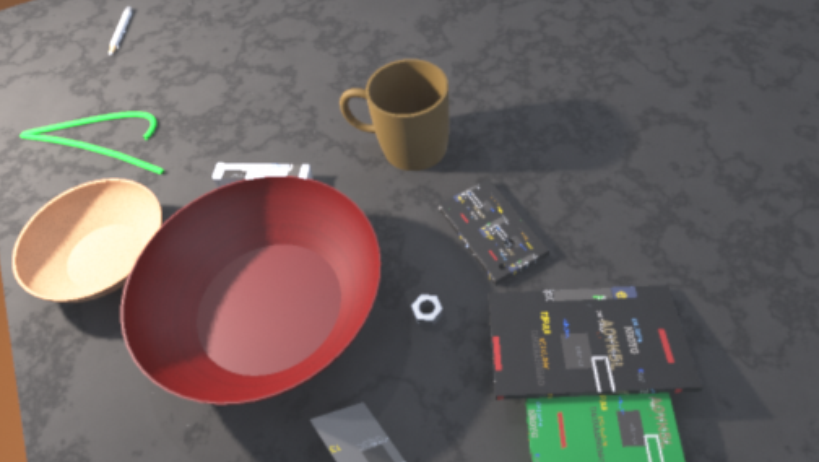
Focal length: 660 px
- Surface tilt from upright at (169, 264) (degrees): 39
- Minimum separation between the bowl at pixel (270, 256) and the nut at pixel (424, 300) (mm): 45
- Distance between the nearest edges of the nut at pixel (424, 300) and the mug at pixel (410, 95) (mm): 166
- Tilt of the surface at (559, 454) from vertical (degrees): 90
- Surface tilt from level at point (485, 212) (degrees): 0
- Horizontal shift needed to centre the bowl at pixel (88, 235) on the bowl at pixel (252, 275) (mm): 202
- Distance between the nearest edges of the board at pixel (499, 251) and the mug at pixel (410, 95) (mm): 56
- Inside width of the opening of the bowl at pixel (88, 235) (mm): 145
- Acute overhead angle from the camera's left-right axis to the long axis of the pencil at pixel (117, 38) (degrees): 90
